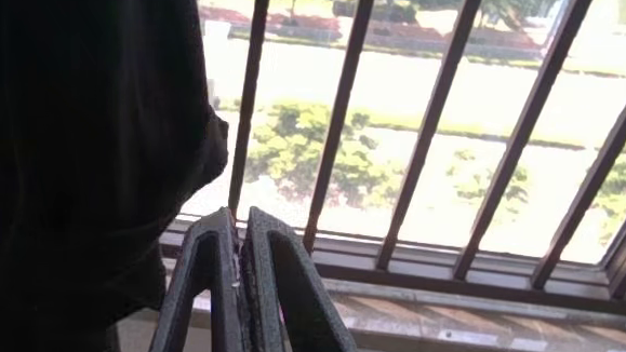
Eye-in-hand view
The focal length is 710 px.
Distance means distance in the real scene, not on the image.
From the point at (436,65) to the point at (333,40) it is 14.3 centimetres.
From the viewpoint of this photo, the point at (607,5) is 98.4 centimetres away.
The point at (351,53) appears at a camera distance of 97.7 centimetres.
